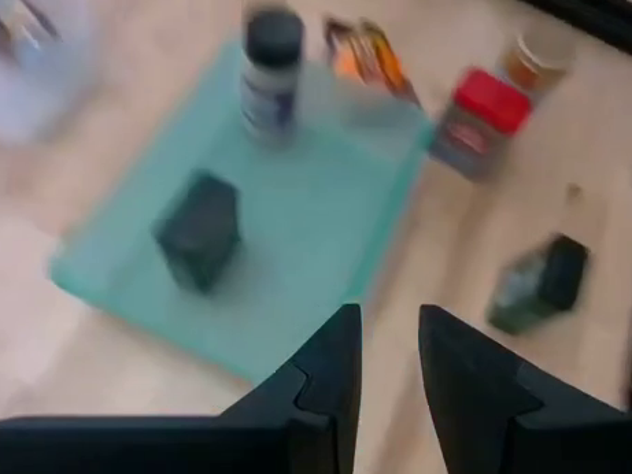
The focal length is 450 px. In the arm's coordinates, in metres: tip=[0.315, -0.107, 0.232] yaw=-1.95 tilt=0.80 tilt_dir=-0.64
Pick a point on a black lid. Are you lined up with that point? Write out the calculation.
Black lid: at (276, 28)
Going straight down, the gripper lands at: (274, 408)
Error right in the image ≈ -0.029 m
Error up in the image ≈ 0.246 m
Image right, in the arm's axes = (cos(yaw), sin(yaw)) = (cos(-1.95), sin(-1.95)) = (-0.370, -0.929)
Image up, in the arm's axes = (-sin(yaw), cos(yaw)) = (0.929, -0.370)
Move = error right × image right + error up × image up = -0.029 × (-0.370, -0.929) + 0.246 × (0.929, -0.370) = (0.239, -0.064) m
New position = tip + move = (0.315, -0.107) + (0.239, -0.064) = (0.554, -0.171) m
Distance to move = √(0.239² + (-0.064)²) = 0.247 m
Lined up (within 0.02 m)? 0.247 ≥ 0.02, so no
